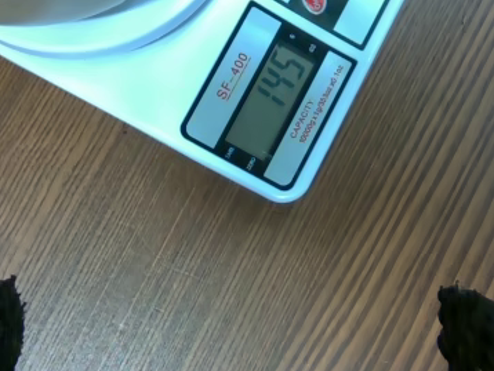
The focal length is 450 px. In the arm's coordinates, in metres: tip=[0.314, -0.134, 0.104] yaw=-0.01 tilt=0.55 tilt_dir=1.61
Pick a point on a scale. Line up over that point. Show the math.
Scale: pixel (282, 82)
Where the gripper would land: (247, 244)
Offset right in the picture ≈ 0.015 m
Offset up in the picture ≈ 0.074 m
Picture right, in the arm's axes = (cos(yaw), sin(yaw)) = (cos(-0.01), sin(-0.01)) = (1.000, -0.010)
Picture up, in the arm's axes = (-sin(yaw), cos(yaw)) = (0.010, 1.000)
Move = offset right * picture right + offset up * picture up = 0.015 * (1.000, -0.010) + 0.074 * (0.010, 1.000) = (0.016, 0.074) m
New position = tip + move = (0.314, -0.134) + (0.016, 0.074) = (0.330, -0.060) m
Length of the move = sqrt(0.016^2 + 0.074^2) = 0.076 m
Lined up already (within 0.02 m)? 0.076 >= 0.02, so no
